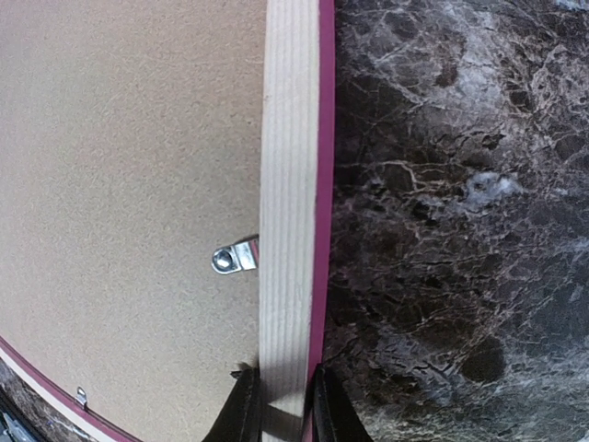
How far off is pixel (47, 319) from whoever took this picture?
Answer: 141 mm
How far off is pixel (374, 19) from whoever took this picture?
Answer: 78 mm
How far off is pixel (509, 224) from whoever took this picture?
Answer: 74 mm
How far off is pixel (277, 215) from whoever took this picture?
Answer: 75 mm
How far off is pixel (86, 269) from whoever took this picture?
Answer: 122 mm
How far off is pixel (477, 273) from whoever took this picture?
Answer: 79 mm
